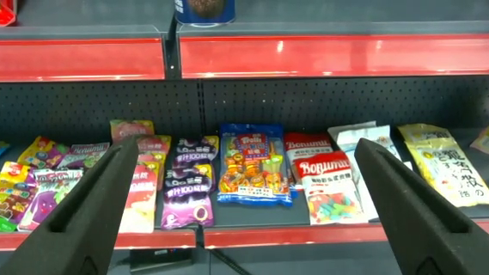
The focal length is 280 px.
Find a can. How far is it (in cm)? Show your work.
Position in the image: (204, 13)
Opposite edges: (175, 13), (235, 13)
Apparent size = 235 - 175 = 60 px
Actual size ~ 6.1 cm
Distance = focal length * actual size / apparent size = 280 * 6.1 / 60 = 28.5 cm
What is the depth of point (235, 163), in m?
0.650
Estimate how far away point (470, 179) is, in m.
0.650
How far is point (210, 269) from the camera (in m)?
0.890
